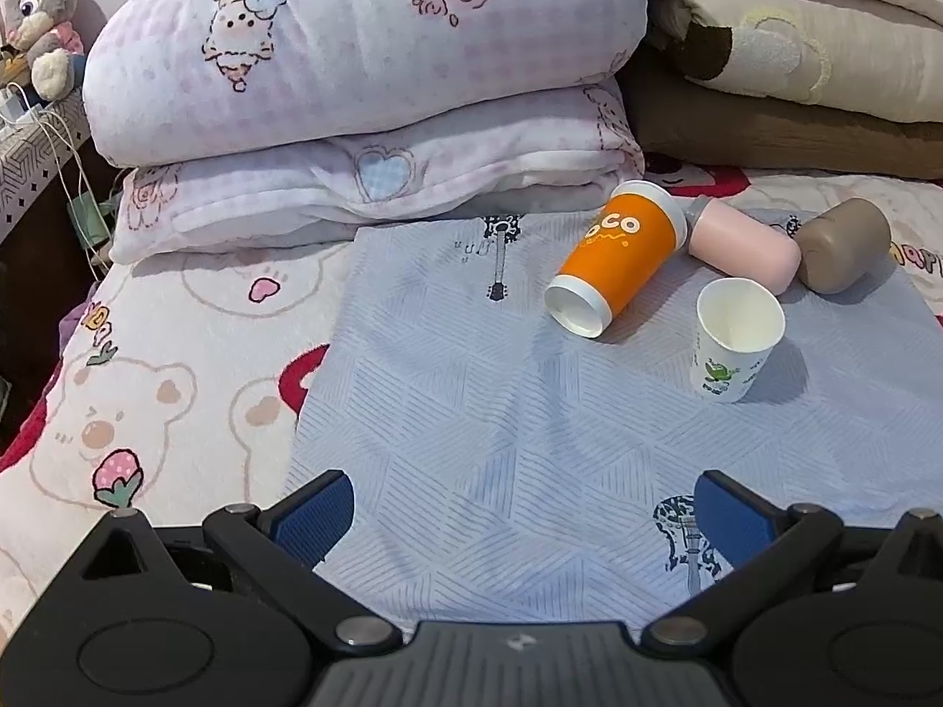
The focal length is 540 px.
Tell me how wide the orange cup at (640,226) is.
64 millimeters
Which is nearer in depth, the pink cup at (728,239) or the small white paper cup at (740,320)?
the small white paper cup
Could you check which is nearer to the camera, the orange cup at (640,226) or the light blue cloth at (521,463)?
the light blue cloth
